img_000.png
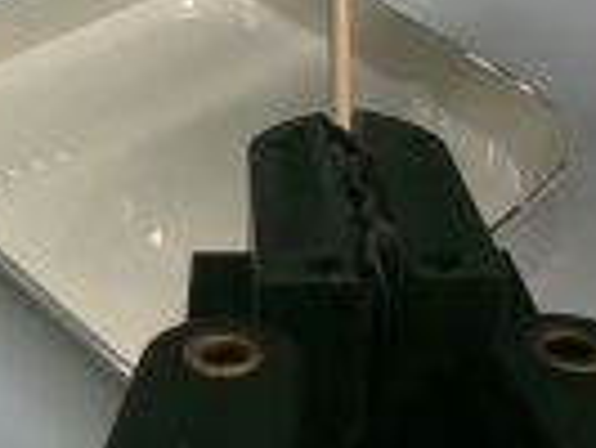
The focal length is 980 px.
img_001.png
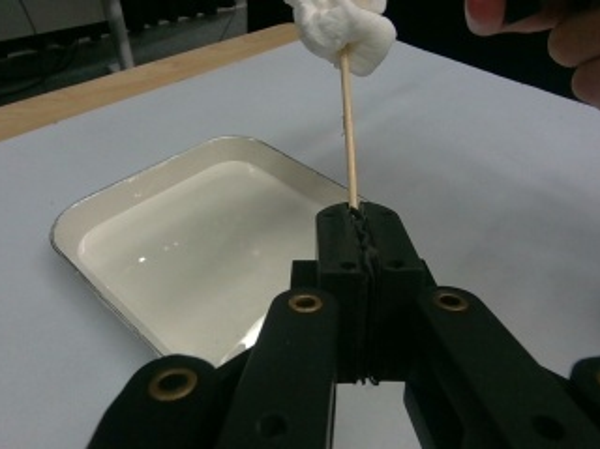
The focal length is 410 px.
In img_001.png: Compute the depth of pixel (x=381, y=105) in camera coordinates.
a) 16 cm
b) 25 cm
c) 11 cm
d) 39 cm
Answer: d) 39 cm
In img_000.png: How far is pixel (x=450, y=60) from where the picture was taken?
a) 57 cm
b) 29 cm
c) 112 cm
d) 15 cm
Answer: b) 29 cm
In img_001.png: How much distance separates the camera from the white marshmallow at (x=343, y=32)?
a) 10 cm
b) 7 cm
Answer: a) 10 cm
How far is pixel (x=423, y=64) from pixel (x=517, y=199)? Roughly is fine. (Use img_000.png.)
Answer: 5 cm
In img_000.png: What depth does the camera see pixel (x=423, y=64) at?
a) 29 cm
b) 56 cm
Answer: a) 29 cm
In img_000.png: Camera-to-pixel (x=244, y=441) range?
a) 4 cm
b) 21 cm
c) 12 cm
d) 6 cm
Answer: d) 6 cm
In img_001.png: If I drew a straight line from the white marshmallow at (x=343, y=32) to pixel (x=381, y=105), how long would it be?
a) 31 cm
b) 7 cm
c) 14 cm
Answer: a) 31 cm
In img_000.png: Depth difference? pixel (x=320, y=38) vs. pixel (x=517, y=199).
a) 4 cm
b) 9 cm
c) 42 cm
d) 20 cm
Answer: a) 4 cm
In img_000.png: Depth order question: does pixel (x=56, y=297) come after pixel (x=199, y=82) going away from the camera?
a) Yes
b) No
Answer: b) No
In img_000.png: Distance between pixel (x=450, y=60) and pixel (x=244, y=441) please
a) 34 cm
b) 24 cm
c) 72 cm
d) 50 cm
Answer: b) 24 cm
